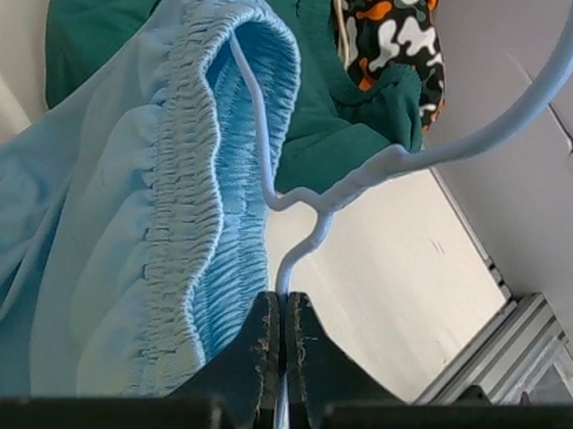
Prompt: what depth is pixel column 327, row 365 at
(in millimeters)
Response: Its depth is about 89 mm.

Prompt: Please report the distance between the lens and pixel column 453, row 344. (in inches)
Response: Somewhere near 28.5 in.

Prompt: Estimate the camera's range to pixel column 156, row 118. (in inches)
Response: Roughly 8.3 in.

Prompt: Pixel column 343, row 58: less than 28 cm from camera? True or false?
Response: false

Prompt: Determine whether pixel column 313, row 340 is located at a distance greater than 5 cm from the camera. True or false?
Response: true

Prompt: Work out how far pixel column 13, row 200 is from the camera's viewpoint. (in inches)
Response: Its depth is about 17.7 in.

